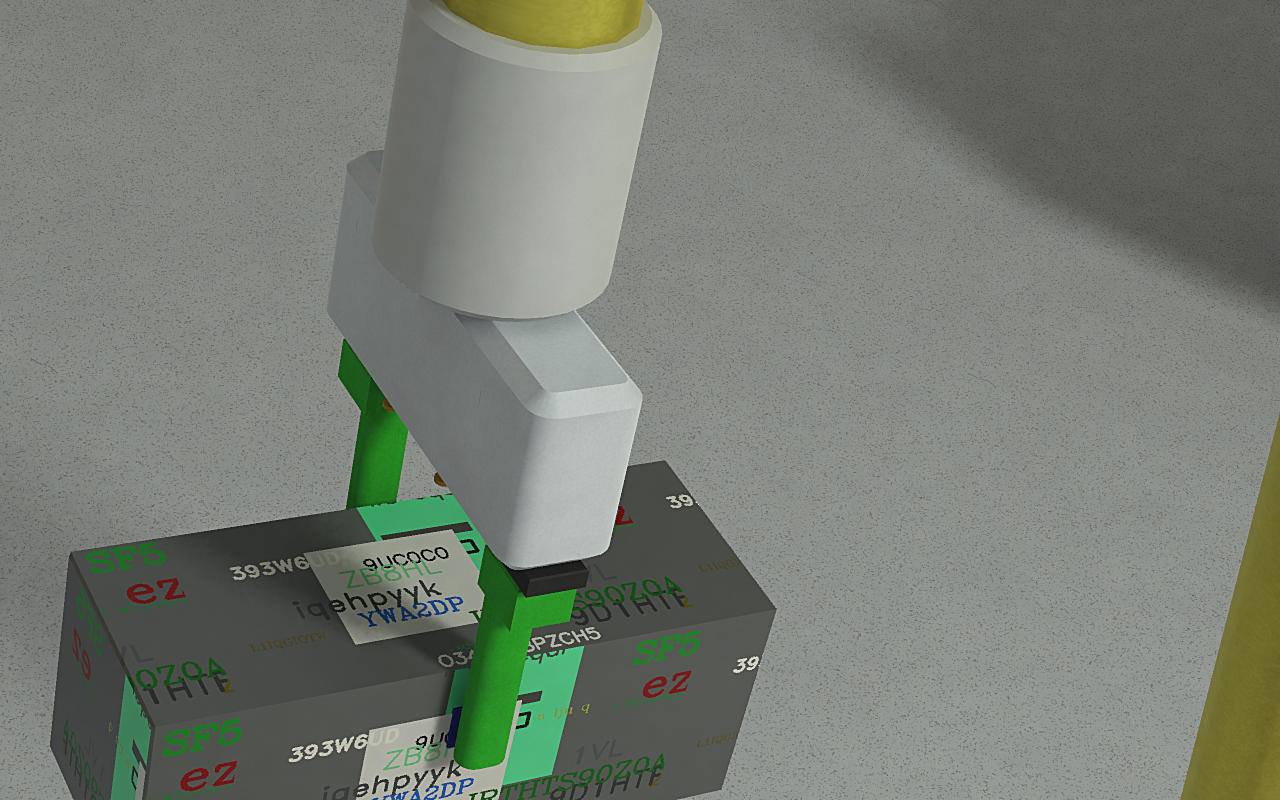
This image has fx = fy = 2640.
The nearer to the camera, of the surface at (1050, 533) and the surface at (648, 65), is the surface at (648, 65).
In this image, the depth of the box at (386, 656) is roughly 0.70 metres.
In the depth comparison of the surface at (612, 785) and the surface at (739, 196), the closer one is the surface at (612, 785).
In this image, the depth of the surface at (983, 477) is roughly 1.44 metres.
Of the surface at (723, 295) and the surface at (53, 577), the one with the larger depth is the surface at (723, 295).
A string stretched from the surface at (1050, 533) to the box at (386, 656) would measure 0.76 metres.
